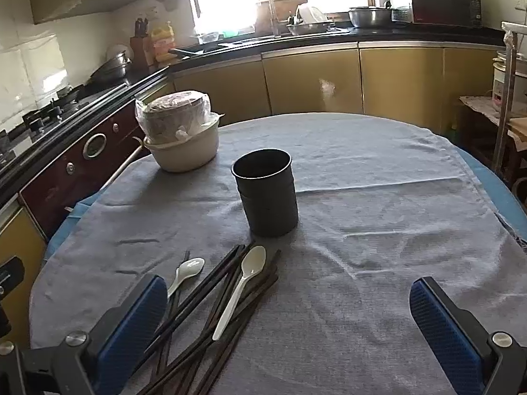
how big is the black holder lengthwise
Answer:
Approximately 127 millimeters
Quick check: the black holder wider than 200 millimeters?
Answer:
No
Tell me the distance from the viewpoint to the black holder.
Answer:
Approximately 368 millimeters
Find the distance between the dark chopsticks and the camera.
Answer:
Approximately 297 millimeters
